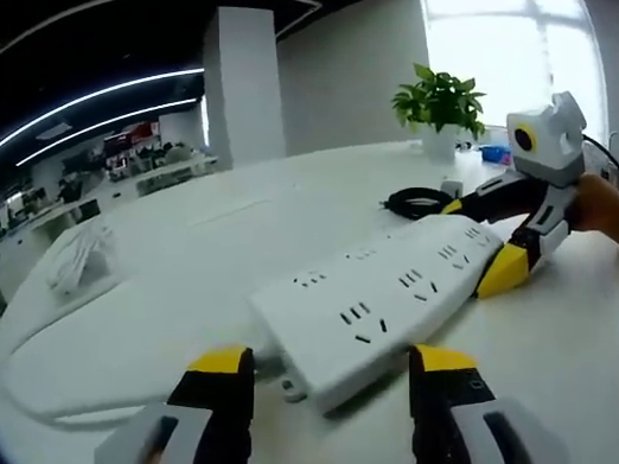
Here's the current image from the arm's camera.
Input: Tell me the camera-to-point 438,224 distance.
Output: About 19.2 centimetres
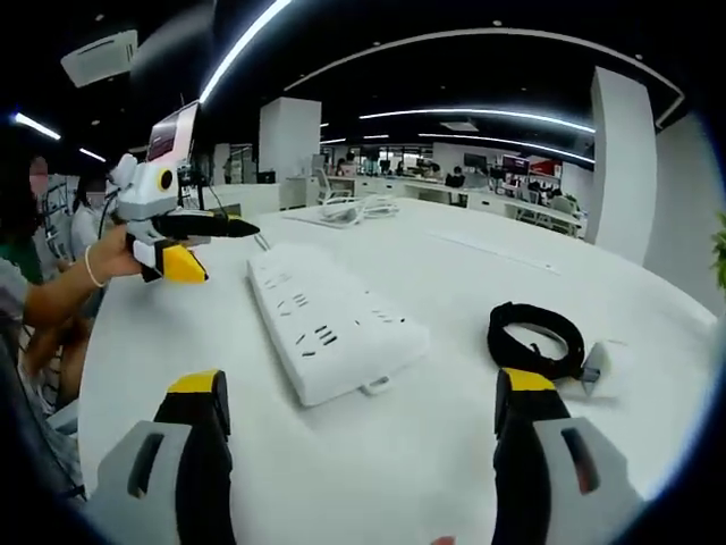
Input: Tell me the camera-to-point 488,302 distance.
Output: About 23.3 centimetres
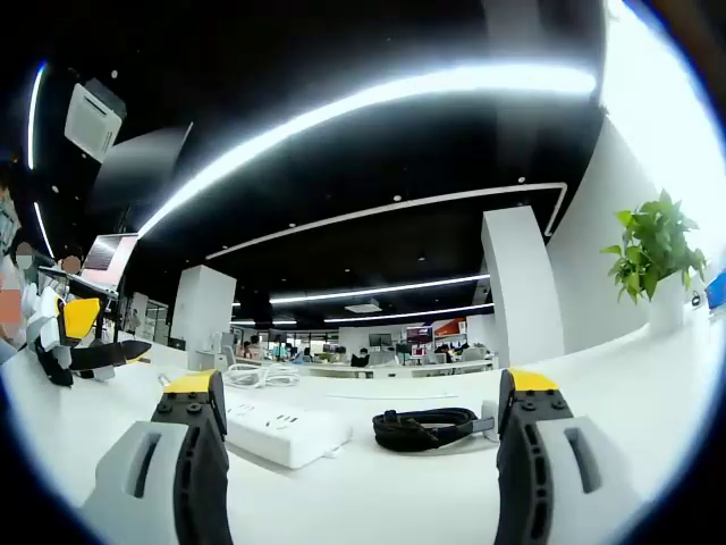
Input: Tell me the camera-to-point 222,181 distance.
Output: About 231.0 centimetres
